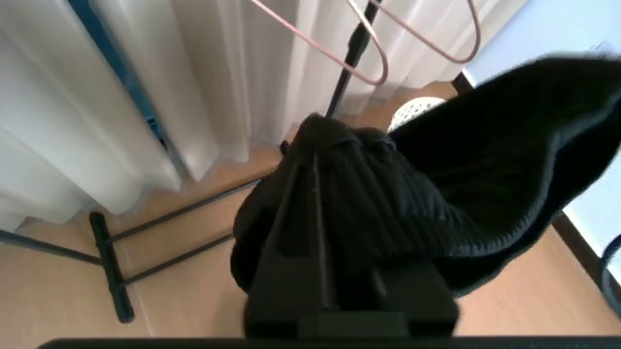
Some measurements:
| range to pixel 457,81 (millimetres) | 1609 |
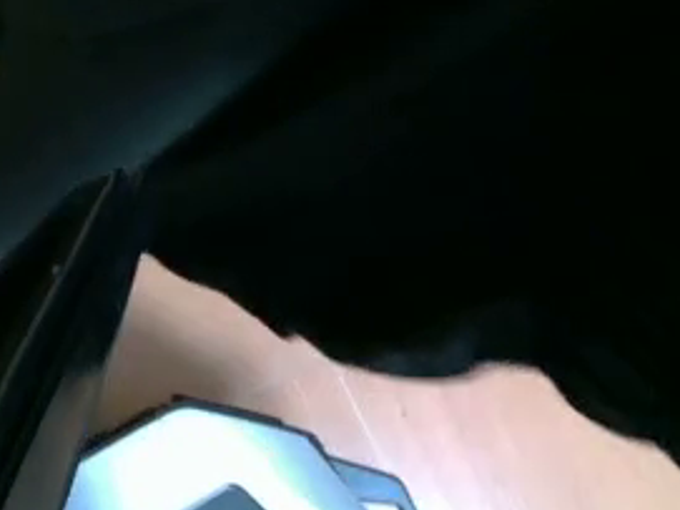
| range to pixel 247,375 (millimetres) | 1174 |
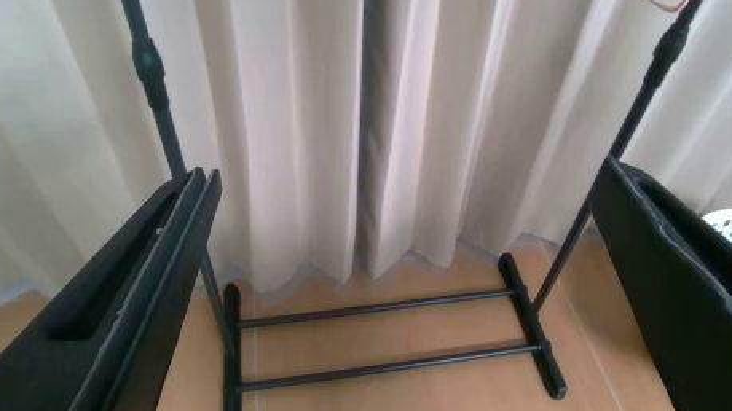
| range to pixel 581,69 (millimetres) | 1054 |
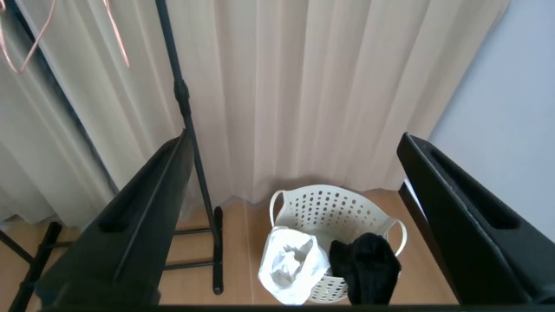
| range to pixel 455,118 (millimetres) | 1096 |
